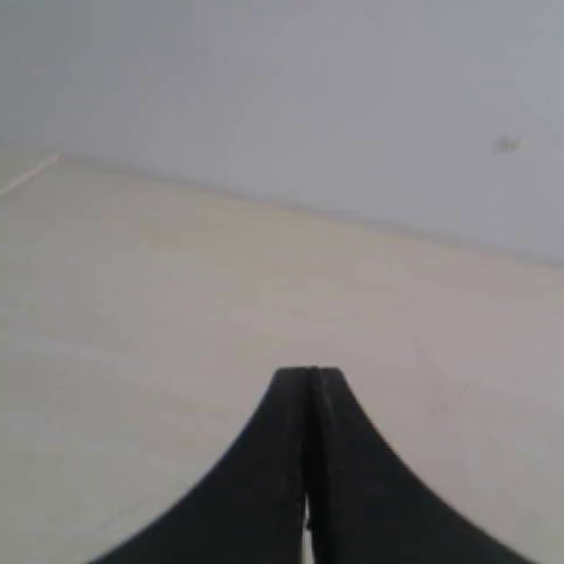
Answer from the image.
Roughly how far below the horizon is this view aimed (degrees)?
30
